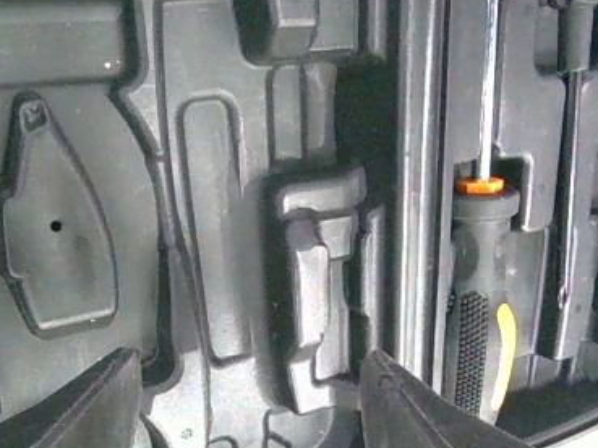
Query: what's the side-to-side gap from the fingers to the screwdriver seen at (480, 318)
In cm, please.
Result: 7.6 cm to the right.
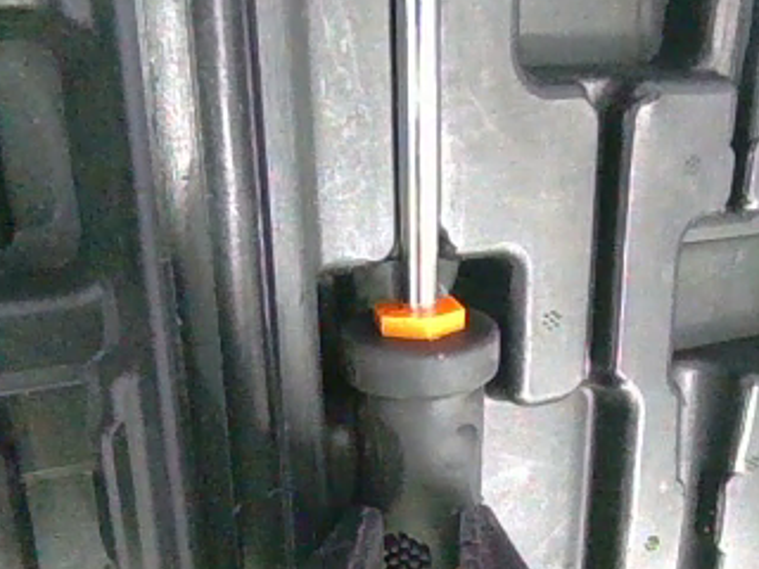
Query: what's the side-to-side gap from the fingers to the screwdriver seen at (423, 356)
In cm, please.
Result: 0.2 cm to the right.
